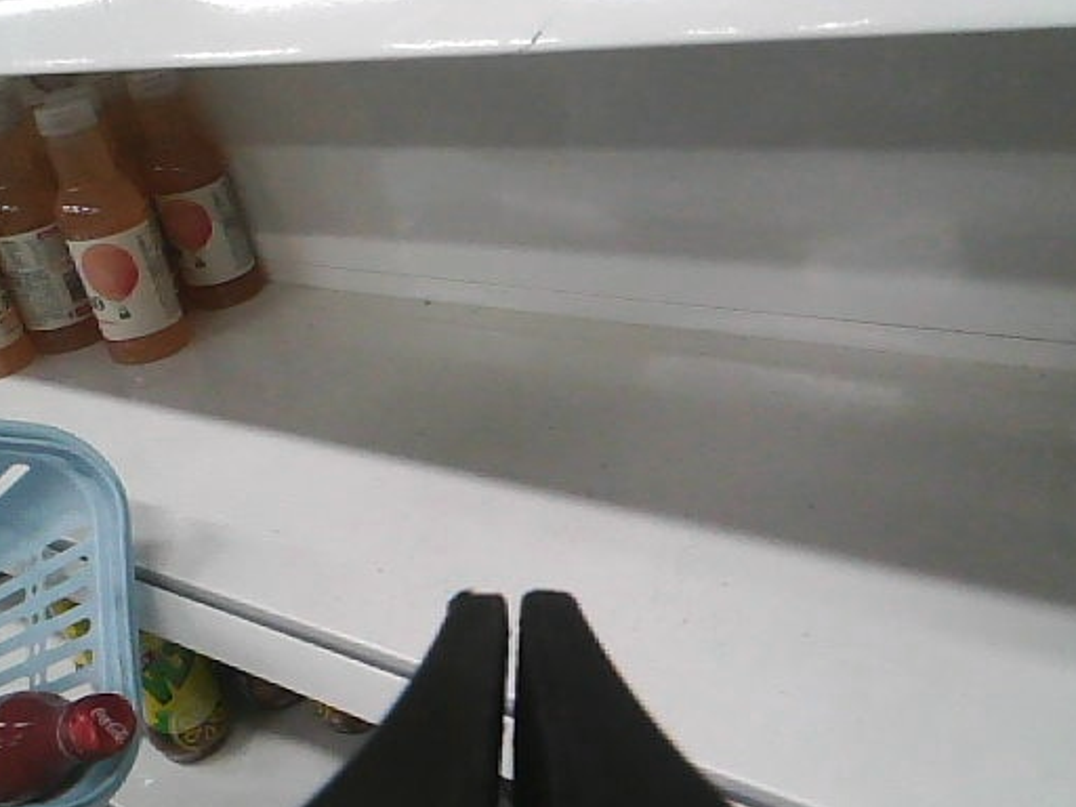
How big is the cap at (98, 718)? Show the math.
Actual span ≈ 2.5 cm
Edges: (98, 694), (98, 757)
Apparent span = 757 - 694 = 63 px
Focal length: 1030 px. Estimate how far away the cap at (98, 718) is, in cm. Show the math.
Depth = focal length · actual span / apparent span = 1030 · 2.5 / 63 = 40.9 cm
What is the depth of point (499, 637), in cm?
10.2
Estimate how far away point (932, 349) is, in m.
0.622
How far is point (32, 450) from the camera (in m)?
0.550
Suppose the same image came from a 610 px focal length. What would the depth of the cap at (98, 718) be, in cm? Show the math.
Depth = focal length · actual span / apparent span = 610 · 2.5 / 63 = 24.2 cm
